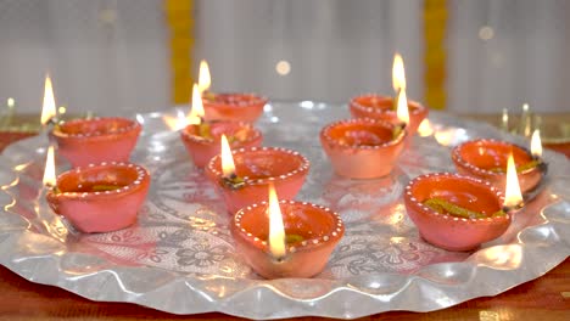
- the candle flame @ (x=275, y=226) len (inches): 1.7
- length of the clay diya lamp @ (x=286, y=237) (inches): 2.5
